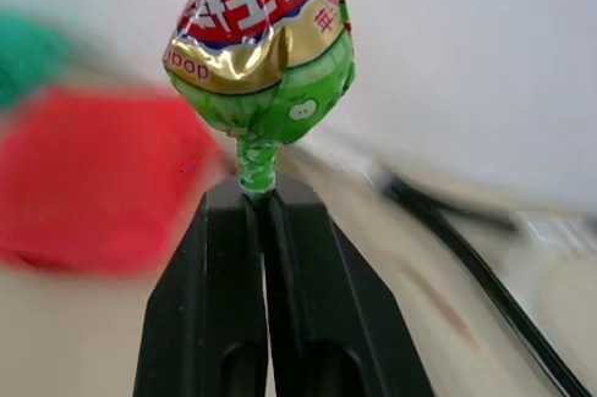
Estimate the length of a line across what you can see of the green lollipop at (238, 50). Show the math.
Actual size ≈ 3.0 cm
Edge pixels: (184, 9), (325, 116)
Apparent size = √((325 − 184)² + (116 − 9)²) = 177 px
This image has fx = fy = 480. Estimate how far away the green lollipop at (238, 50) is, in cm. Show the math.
Distance from the camera = focal length × actual size / apparent size = 480 × 3.0 / 177 = 8.1 cm
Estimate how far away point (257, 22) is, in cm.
7.6
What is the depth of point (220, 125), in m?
0.082
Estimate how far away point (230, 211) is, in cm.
8.1
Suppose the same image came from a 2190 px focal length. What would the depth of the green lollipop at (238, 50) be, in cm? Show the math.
Distance from the camera = focal length × actual size / apparent size = 2190 × 3.0 / 177 = 37.1 cm
